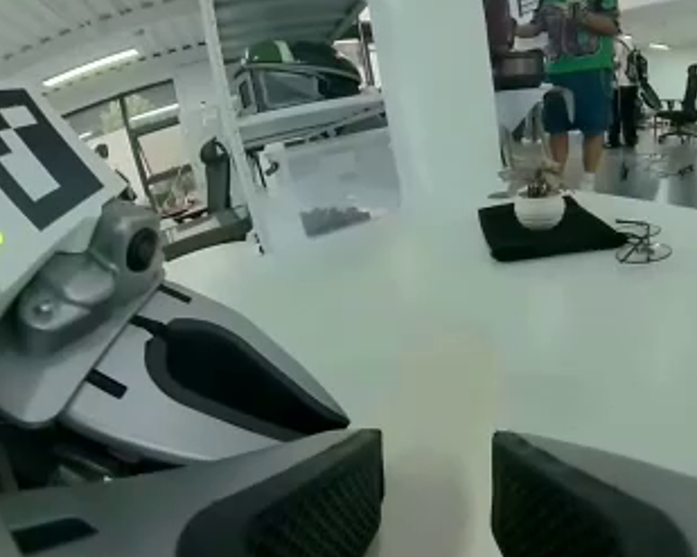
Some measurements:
Query: Measure how far the case located at (429, 458) and the spot at pixel (440, 116) are from each other.
Result: 35 inches.
Query: What is the distance between the spot at pixel (533, 86) and the spot at pixel (138, 416), measured point to point?
Result: 73 inches.
Query: Which one is more in the foreground, the spot at pixel (580, 244) or the case located at (429, 458)?
Result: The case located at (429, 458).
Query: Need the farther of the spot at pixel (668, 50) and the spot at pixel (217, 418) from the camera.
Result: The spot at pixel (668, 50).
Query: Depth to the spot at pixel (312, 357), please.
Result: 11 inches.
Query: In the actual world, the spot at pixel (217, 418) is how far from the spot at pixel (312, 357)?
Result: 6 inches.
Query: what is distance of the spot at pixel (138, 416) to the camera
Result: 4 inches.
Query: The spot at pixel (580, 244) from the spot at pixel (668, 50), distance?
Result: 249 inches.
